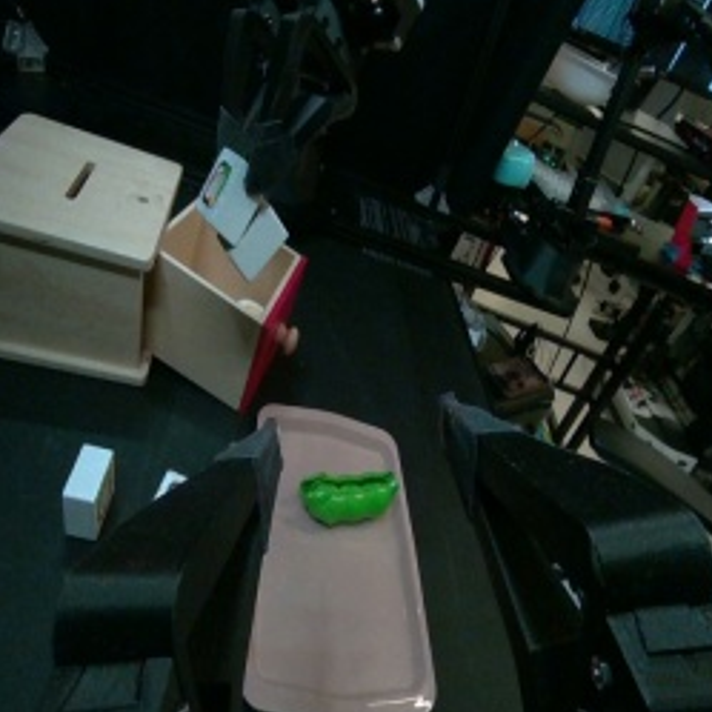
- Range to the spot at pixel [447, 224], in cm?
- 89.3 cm
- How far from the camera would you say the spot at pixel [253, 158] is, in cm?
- 29.2 cm
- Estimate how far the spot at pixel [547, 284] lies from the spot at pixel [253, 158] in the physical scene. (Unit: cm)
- 62.8 cm
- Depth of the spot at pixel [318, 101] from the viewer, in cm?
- 31.2 cm
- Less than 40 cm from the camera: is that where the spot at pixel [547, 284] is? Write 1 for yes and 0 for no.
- 0
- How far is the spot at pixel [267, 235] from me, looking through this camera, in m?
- 0.309 m
